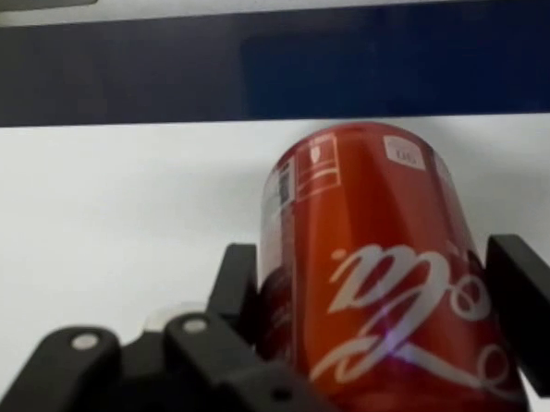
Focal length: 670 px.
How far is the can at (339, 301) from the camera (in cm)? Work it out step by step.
Real size ≈ 5.0 cm
Endpoints: (264, 327), (476, 256)
Size in the image = sqrt((476 - 264)^2 + (327 - 256)^2) = 224 px
Distance = focal length * real size / size in the image = 670 * 5.0 / 224 = 15.0 cm
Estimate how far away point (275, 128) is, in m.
0.229
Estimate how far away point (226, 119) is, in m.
0.231
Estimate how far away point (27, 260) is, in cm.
30.3
